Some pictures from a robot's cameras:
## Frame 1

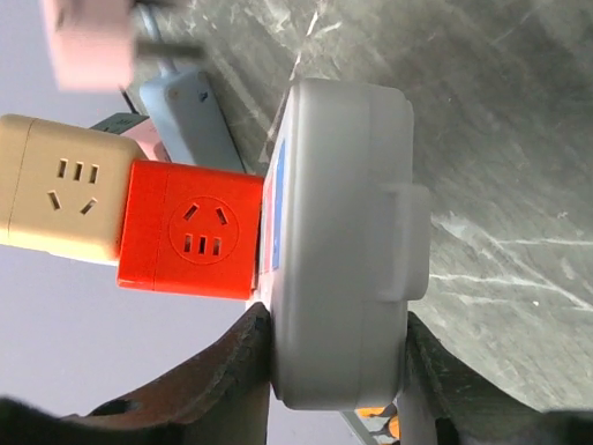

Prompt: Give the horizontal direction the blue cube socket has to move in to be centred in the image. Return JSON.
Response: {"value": "right"}

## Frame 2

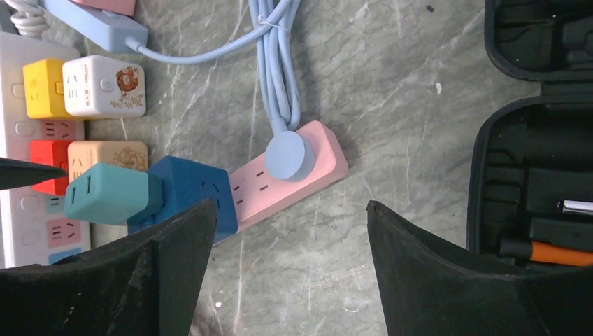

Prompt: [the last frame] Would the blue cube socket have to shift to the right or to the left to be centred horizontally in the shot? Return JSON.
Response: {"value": "right"}

